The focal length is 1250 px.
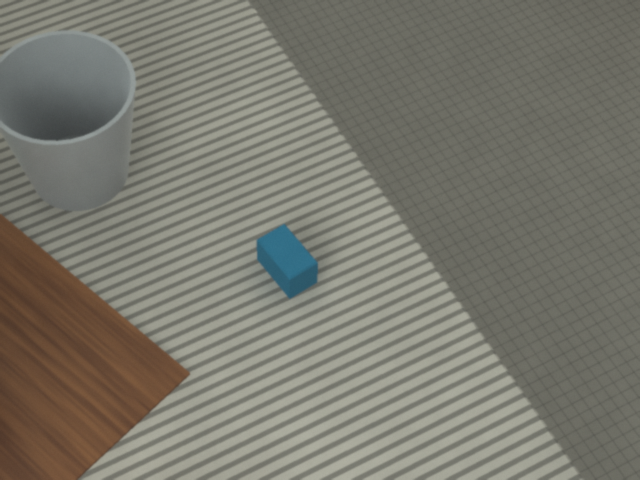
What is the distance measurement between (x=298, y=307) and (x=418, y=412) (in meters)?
0.10

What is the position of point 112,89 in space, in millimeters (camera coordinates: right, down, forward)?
(-134, -97, 804)

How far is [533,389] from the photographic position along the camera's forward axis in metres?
1.73

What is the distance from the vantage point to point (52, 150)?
741mm

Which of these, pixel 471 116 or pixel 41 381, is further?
pixel 471 116

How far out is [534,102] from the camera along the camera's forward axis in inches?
79.58

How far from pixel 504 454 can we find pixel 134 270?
0.841ft

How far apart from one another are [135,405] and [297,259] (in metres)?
0.13

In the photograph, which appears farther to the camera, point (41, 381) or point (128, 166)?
point (128, 166)

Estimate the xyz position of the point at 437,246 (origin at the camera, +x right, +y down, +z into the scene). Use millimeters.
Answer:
(175, 10, 1861)

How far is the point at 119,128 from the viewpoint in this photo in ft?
2.48

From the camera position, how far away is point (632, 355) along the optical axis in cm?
176.5

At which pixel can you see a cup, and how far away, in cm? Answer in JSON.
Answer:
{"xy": [67, 106], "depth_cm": 82.6}

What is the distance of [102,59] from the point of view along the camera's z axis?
792 mm

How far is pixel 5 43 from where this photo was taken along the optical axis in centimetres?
89.5

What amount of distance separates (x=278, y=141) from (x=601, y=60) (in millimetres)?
1341

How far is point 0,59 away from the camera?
0.77m
